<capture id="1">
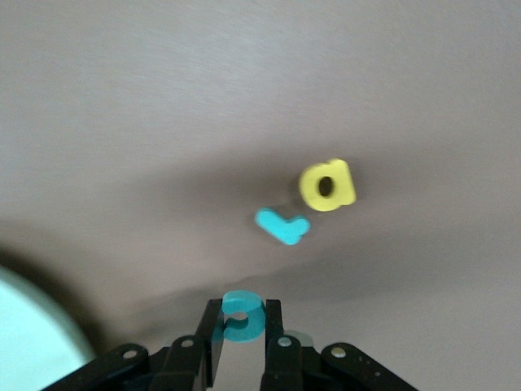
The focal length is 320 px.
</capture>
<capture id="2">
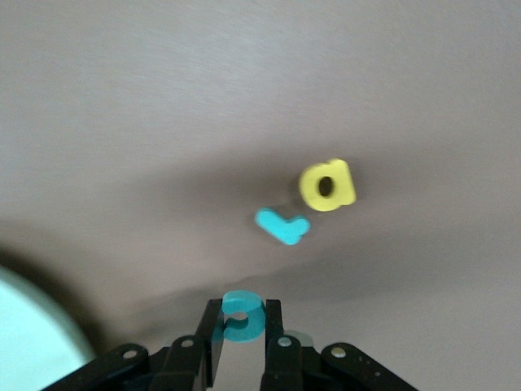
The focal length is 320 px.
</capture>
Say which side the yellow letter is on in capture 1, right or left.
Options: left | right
right
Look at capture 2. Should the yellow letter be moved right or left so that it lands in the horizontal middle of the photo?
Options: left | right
left
